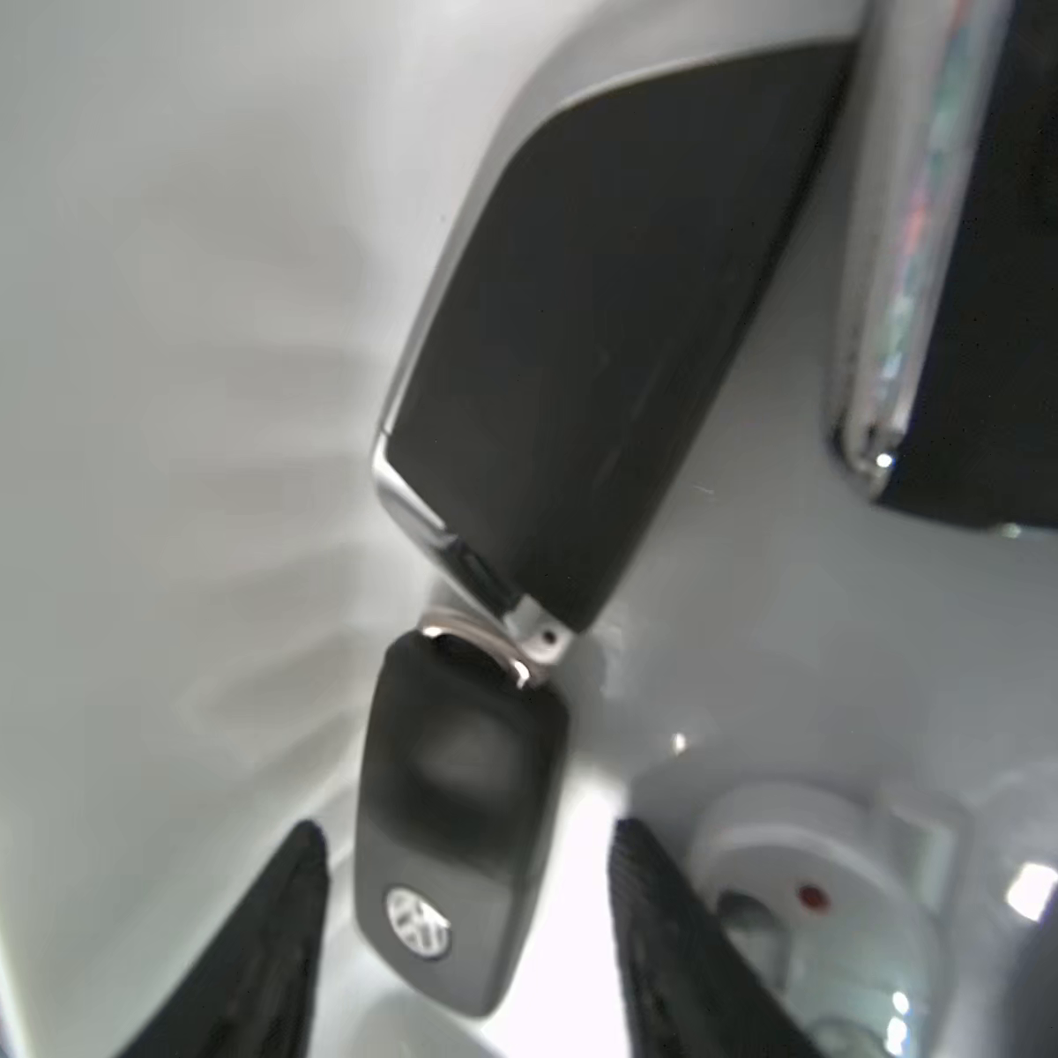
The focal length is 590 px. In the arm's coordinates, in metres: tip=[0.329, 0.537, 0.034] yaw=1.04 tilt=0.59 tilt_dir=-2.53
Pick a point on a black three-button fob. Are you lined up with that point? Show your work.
Black three-button fob: pixel (426, 931)
Spot straight below the gripper: (488, 800)
Offset right in the image ≈ -0.002 m
Offset up in the image ≈ -0.014 m
Image right, in the arm's axes = (cos(yaw), sin(yaw)) = (cos(1.04), sin(1.04)) = (0.506, 0.862)
Image up, in the arm's axes = (-sin(yaw), cos(yaw)) = (-0.862, 0.506)
Move = offset right × image right + offset up × image up = -0.002 × (0.506, 0.862) + (-0.014) × (-0.862, 0.506) = (0.011, -0.009) m
New position = tip + move = (0.329, 0.537) + (0.011, -0.009) = (0.340, 0.528) m
Length of the move = √(0.011² + (-0.009)²) = 0.014 m
Lined up (within 0.02 m)? 0.014 < 0.02, so yes
